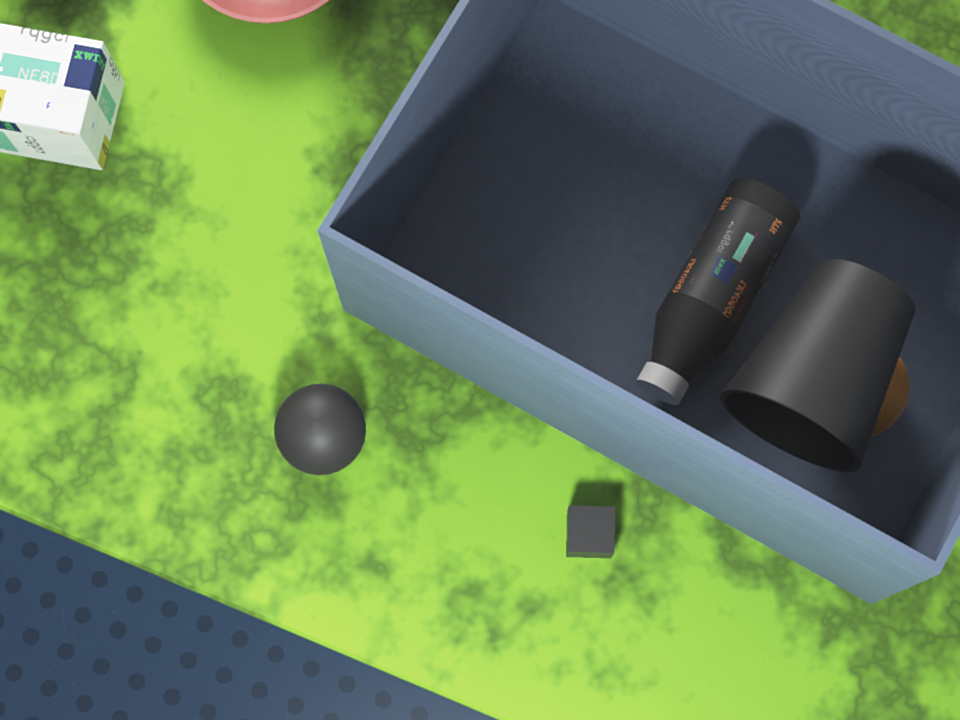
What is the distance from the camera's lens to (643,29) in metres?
1.132

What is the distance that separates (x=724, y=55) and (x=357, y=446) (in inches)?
13.41

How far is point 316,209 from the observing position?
1.133 metres

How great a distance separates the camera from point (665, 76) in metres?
1.149

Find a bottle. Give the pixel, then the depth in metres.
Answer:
[717, 285], 1.064 metres

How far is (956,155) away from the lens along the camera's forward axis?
1.058 m

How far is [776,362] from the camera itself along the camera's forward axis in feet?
3.181

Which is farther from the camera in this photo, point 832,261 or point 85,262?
point 85,262

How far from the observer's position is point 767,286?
1.115m

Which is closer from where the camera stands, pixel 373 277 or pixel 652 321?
pixel 373 277

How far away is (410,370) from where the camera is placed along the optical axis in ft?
3.634

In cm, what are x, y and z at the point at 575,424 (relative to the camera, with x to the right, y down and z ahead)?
(5.8, 3.9, 105.4)

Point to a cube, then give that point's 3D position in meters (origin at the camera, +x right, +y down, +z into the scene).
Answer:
(590, 532), at (0.067, 0.105, 1.054)

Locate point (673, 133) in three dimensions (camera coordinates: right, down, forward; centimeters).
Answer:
(12.7, -14.9, 114.0)

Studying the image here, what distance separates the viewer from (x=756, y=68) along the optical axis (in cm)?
109.6

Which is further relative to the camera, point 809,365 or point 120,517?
point 120,517

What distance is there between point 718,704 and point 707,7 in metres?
0.425

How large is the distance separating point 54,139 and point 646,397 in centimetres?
40.8

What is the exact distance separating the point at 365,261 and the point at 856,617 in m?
0.381
